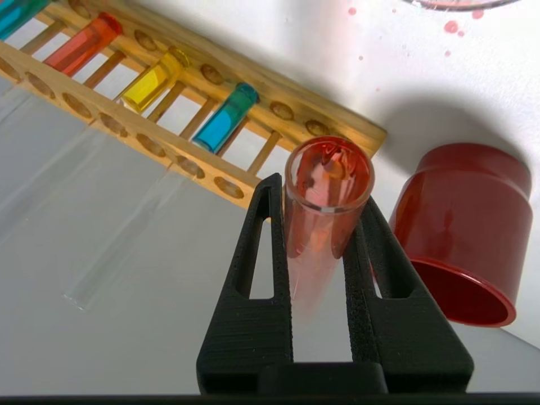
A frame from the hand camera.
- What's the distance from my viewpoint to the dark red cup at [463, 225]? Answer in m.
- 0.188 m from the camera.
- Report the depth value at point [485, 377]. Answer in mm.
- I'd estimate 408 mm.
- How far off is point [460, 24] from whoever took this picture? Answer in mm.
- Estimated at 165 mm.
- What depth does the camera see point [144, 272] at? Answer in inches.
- Point [144, 272] sits about 15.9 in away.
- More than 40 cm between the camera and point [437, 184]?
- no
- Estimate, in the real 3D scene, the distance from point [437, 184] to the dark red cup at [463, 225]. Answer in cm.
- It's about 3.2 cm.
